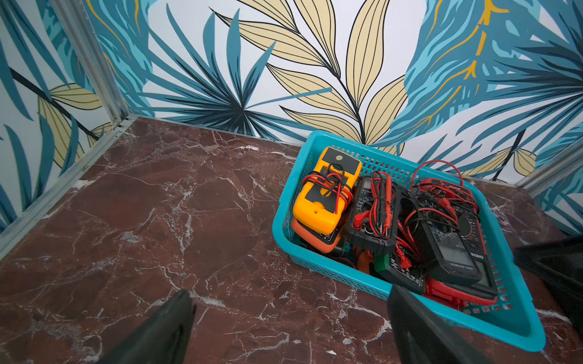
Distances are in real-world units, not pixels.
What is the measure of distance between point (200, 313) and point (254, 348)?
86 millimetres

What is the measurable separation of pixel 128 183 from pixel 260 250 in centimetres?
28.0

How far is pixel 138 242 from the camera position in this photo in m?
0.33

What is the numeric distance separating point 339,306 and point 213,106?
19.49 inches

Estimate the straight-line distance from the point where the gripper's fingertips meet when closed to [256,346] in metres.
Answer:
0.24

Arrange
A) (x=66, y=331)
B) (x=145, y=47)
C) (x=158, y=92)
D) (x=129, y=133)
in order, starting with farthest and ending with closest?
(x=158, y=92)
(x=129, y=133)
(x=145, y=47)
(x=66, y=331)

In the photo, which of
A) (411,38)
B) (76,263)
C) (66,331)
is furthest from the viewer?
(411,38)

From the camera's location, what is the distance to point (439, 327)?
0.220 ft

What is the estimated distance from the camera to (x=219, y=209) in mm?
390

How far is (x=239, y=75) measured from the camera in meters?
0.46

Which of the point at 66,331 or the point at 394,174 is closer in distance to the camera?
the point at 66,331

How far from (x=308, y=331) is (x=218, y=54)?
511 mm

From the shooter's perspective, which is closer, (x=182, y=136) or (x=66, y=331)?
(x=66, y=331)

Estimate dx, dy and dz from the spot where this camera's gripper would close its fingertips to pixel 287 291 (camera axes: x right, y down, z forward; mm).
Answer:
(-6, 112, 227)

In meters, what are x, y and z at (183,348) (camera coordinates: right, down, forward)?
(-0.046, 0.067, 0.087)

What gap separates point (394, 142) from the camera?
0.57 m

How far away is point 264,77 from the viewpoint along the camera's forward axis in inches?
18.29

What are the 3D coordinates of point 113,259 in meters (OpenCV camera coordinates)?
(-0.266, 0.111, 0.305)

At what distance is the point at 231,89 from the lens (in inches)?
19.15

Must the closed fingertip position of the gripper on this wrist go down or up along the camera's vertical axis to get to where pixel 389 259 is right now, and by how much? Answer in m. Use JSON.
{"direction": "down", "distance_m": 0.050}

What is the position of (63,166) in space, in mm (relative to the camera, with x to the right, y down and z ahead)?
(-478, -27, 428)

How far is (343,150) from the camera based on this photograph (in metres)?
0.43

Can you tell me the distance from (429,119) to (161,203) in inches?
25.12

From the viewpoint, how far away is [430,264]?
25.8cm

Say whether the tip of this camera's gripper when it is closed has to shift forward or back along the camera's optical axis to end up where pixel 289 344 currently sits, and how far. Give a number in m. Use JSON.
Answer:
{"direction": "forward", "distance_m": 0.185}

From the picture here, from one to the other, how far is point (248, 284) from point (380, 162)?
1.076ft

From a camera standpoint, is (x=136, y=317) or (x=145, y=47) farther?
(x=145, y=47)
